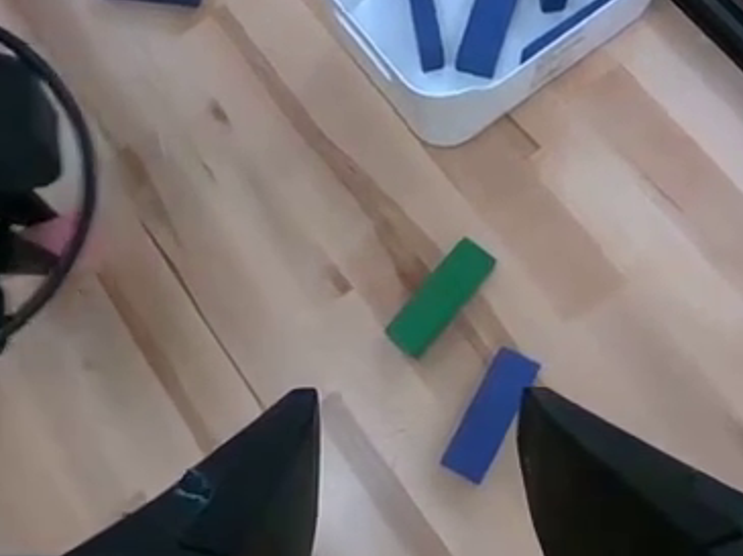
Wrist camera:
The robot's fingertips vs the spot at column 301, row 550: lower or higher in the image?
Higher.

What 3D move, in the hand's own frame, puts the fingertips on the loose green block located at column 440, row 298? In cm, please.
Right by 2.9 cm / down by 7.3 cm / forward by 26.6 cm.

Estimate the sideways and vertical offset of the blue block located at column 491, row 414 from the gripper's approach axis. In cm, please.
Right by 5.6 cm / down by 12.7 cm.

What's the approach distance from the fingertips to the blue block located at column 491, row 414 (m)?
0.227 m.

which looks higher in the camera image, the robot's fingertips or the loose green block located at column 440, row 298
The loose green block located at column 440, row 298.

